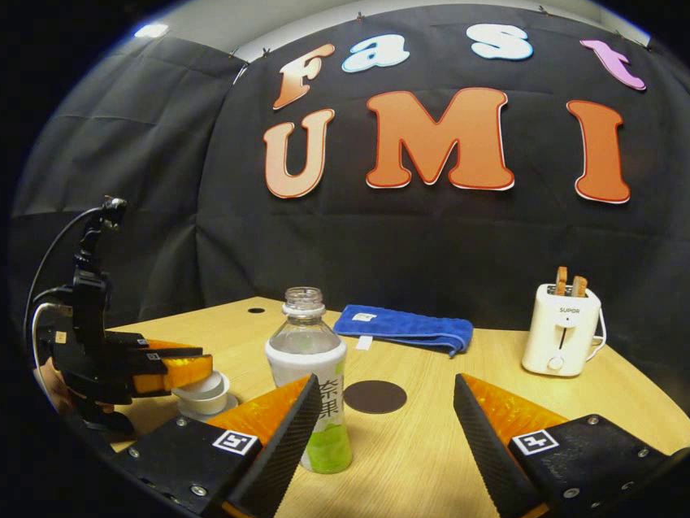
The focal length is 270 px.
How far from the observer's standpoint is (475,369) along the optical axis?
14.58 inches

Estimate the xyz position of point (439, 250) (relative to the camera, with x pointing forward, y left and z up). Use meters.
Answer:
(0.551, -0.208, 0.023)

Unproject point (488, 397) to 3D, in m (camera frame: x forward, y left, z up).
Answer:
(0.098, -0.068, -0.079)

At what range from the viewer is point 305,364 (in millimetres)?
160

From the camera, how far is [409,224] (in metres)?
0.575

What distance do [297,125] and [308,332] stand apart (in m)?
0.780

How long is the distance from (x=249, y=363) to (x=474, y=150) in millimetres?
659

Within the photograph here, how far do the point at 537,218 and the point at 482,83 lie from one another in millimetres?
407

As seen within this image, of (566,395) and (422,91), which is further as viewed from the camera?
(422,91)

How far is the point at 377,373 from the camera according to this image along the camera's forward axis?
0.395 metres

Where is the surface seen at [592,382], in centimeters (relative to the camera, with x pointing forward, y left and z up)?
(23.0, -39.5, -23.5)

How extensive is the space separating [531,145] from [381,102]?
15.54 inches

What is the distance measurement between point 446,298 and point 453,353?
173 mm

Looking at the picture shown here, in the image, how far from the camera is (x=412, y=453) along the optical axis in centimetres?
20.4

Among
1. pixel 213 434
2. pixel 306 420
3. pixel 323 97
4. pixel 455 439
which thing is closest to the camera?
pixel 213 434

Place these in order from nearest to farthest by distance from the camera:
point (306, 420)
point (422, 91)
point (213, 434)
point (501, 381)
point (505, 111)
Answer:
point (213, 434)
point (306, 420)
point (501, 381)
point (505, 111)
point (422, 91)

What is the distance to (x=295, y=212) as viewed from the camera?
0.742m

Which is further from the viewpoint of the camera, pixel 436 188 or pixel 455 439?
pixel 436 188

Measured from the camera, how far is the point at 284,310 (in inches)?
6.92

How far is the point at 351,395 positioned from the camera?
0.334m

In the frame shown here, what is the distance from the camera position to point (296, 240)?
752 millimetres

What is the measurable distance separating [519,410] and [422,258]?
20.16 inches
